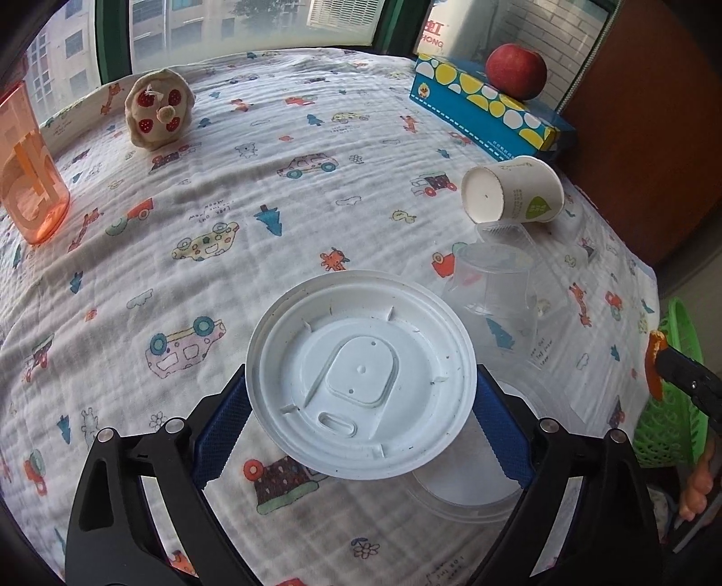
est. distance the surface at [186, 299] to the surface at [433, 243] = 17.6 cm
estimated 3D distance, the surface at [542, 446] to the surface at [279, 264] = 16.4 cm
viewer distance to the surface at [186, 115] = 20.0 cm
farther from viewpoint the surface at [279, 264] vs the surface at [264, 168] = the surface at [264, 168]
